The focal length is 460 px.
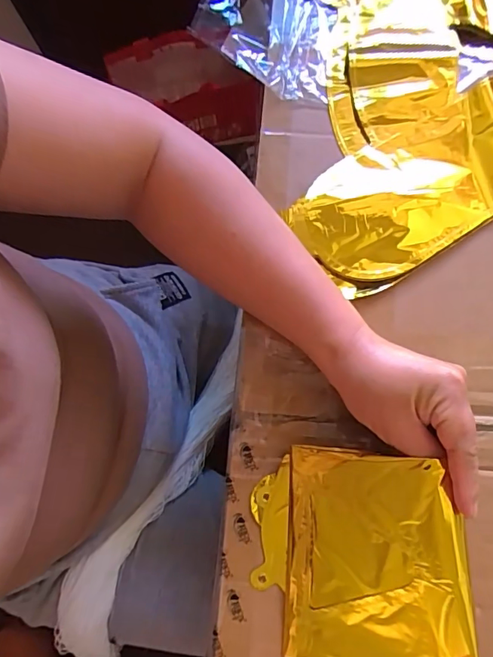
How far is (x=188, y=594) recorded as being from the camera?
1.376 ft

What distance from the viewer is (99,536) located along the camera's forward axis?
423mm

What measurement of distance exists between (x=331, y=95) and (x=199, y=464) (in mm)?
398

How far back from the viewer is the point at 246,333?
1.205 feet

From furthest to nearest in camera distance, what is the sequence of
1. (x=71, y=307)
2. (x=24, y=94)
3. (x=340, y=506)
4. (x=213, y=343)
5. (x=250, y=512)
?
1. (x=213, y=343)
2. (x=71, y=307)
3. (x=250, y=512)
4. (x=340, y=506)
5. (x=24, y=94)

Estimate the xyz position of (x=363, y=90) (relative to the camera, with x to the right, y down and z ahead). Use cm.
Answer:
(10.4, -21.1, 40.1)

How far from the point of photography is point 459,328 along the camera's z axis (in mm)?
354

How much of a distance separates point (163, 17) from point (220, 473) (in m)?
0.820

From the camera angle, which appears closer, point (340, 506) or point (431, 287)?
point (340, 506)

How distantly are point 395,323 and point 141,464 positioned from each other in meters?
0.272

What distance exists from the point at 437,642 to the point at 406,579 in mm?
39

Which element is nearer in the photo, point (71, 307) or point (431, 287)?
point (431, 287)

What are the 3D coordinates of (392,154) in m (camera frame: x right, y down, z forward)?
(0.126, -0.149, 0.385)

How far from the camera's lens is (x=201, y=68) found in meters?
0.935

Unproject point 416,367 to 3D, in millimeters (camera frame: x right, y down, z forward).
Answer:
(108, 25, 281)

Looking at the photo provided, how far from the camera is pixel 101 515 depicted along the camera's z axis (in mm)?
407

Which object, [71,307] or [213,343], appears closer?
[71,307]

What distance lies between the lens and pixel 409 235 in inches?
14.48

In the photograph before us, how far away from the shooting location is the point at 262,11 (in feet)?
1.341

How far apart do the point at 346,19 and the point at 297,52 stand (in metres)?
0.064

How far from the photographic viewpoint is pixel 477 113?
1.303 ft

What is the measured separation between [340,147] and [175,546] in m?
0.402

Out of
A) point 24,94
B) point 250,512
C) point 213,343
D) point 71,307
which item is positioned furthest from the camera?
point 213,343
